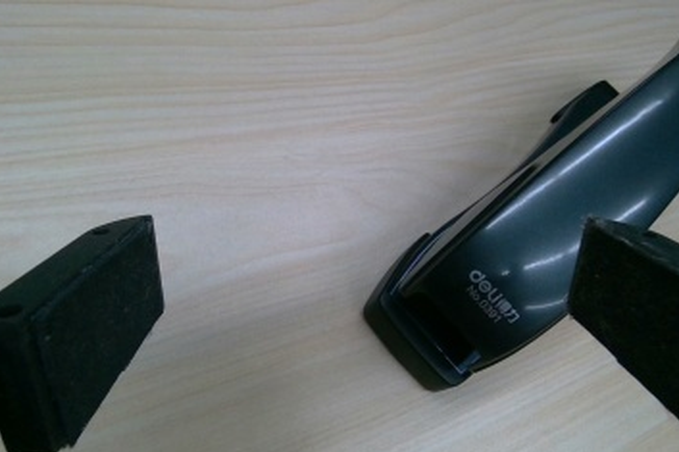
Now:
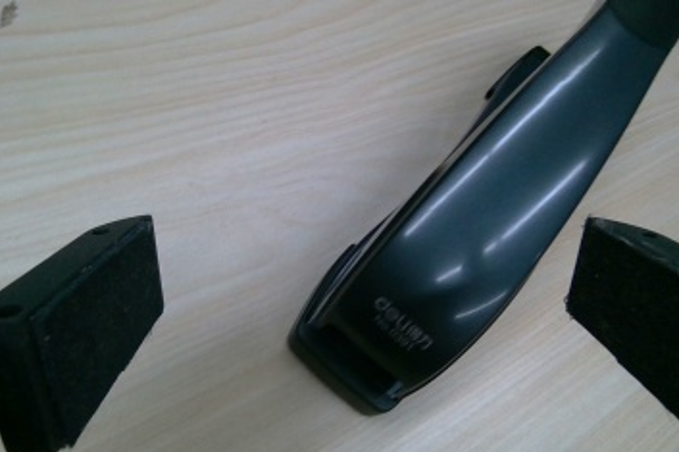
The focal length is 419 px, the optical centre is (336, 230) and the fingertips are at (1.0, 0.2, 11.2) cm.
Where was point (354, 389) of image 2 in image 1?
[426, 360]
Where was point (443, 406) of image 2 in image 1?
[499, 394]
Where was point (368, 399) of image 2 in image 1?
[438, 371]
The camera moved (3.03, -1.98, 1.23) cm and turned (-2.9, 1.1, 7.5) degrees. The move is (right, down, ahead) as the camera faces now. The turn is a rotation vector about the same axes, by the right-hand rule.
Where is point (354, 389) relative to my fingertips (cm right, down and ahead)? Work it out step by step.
In image 1: (426, 360)
Lens distortion: small
Corrected for the turn = (426, 360) rotated by (2.9, -1.1, -7.5) degrees = (431, 325)
Parallax in x = 431 - 354 = 77 px
Pixels from centre = 431 - 336 = 95 px
Depth = (focal length * move right - pixels from centre * move ahead) / parallax = (419 * 3.03 - 95 * 1.23) / 77 = (1269.57 - 116.85) / 77 = 1152.72 / 77 = 15.0 cm
Right of the camera = (x - centre x) * depth / focal length = (354 - 336) * 15.0 / 419 = 0.6 cm
Down from the camera = (y - centre y) * depth / focal length = (389 - 230) * 15.0 / 419 = 5.7 cm
Offset = (right, down, depth) - fingertips = (0.6, 5.7, 15.0) - (1.0, 0.2, 11.2) = (-0.4, 5.5, 3.8) cm
Between the fingers? no
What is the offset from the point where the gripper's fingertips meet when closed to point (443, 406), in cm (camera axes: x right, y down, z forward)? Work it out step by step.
In image 1: (499, 394)
Lens distortion: small
Corrected for the turn = (499, 394) rotated by (2.9, -1.1, -7.5) degrees = (505, 348)
Parallax in x = 505 - 443 = 62 px
Pixels from centre = 505 - 336 = 169 px
Depth = (focal length * move right - pixels from centre * move ahead) / parallax = (419 * 3.03 - 169 * 1.23) / 62 = (1269.57 - 207.87) / 62 = 1061.7 / 62 = 17.1 cm
Right of the camera = (x - centre x) * depth / focal length = (443 - 336) * 17.1 / 419 = 4.4 cm
Down from the camera = (y - centre y) * depth / focal length = (406 - 230) * 17.1 / 419 = 7.2 cm
Offset = (right, down, depth) - fingertips = (4.4, 7.2, 17.1) - (1.0, 0.2, 11.2) = (3.4, 7.0, 5.9) cm
Between the fingers? no
